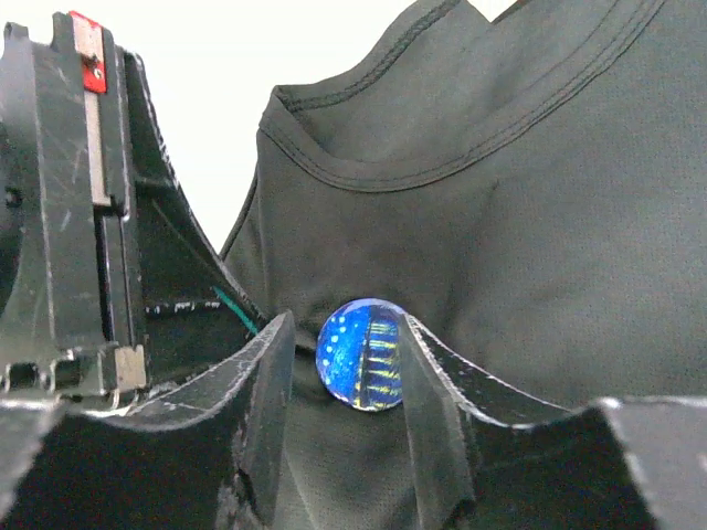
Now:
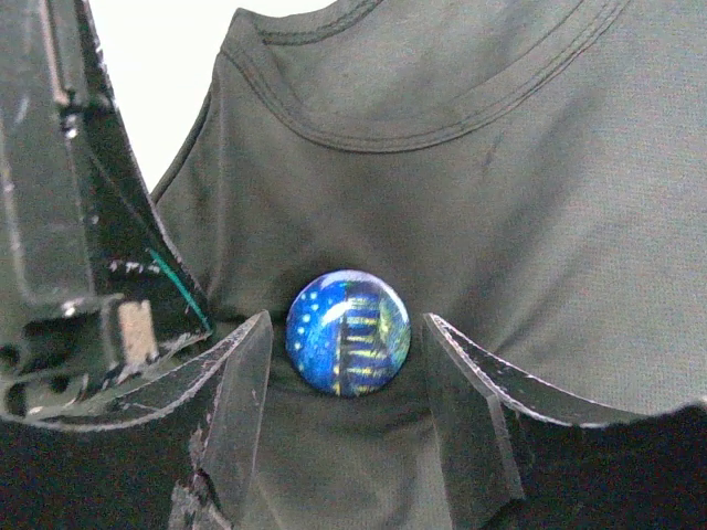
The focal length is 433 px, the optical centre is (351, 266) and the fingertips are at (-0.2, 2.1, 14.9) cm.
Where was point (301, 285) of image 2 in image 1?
[332, 310]
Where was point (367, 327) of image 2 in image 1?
[387, 350]
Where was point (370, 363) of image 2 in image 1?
[388, 383]
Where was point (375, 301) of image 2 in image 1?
[395, 328]
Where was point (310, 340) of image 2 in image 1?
[337, 358]
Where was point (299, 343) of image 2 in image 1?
[327, 360]
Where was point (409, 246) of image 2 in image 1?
[422, 274]
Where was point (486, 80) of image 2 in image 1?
[493, 112]
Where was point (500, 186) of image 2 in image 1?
[501, 210]
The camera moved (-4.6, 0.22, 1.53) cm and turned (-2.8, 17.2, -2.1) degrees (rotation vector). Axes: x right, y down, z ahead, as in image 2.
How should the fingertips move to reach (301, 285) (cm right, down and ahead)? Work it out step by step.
Same point in image 1: (332, 310)
Lens distortion: small
Corrected for the turn = (332, 310) rotated by (2.8, -17.2, 2.1) degrees = (195, 287)
Shift in x = 195 - 301 = -106 px
Pixels from centre = 195 - 351 = -156 px
Depth = (focal length × move right - pixels from centre × move ahead) / shift = (433 × (-4.6) - (-156) × 1.53) / (-106) = (-1991.8 - (-238.68)) / (-106) = -1753.12 / (-106) = 16.5 cm
Right of the camera = (x - centre x) × depth / focal length = (301 - 351) × 16.5 / 433 = -1.9 cm
Down from the camera = (y - centre y) × depth / focal length = (285 - 266) × 16.5 / 433 = 0.7 cm
From the fingertips = (right, down, depth) - fingertips = (-1.9, 0.7, 16.5) - (-0.2, 2.1, 14.9) = (-1.7, -1.4, 1.6) cm
Would the fingertips close on that exact spot? no
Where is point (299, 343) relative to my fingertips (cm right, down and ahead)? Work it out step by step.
Same point in image 1: (327, 360)
Lens distortion: small
Corrected for the turn = (327, 360) rotated by (2.8, -17.2, 2.1) degrees = (188, 340)
Shift in x = 188 - 299 = -111 px
Pixels from centre = 188 - 351 = -163 px
Depth = (focal length × move right - pixels from centre × move ahead) / shift = (433 × (-4.6) - (-163) × 1.53) / (-111) = (-1991.8 - (-249.39)) / (-111) = -1742.41 / (-111) = 15.7 cm
Right of the camera = (x - centre x) × depth / focal length = (299 - 351) × 15.7 / 433 = -1.9 cm
Down from the camera = (y - centre y) × depth / focal length = (343 - 266) × 15.7 / 433 = 2.8 cm
From the fingertips = (right, down, depth) - fingertips = (-1.9, 2.8, 15.7) - (-0.2, 2.1, 14.9) = (-1.7, 0.7, 0.8) cm
Would the fingertips close on that exact spot? maybe
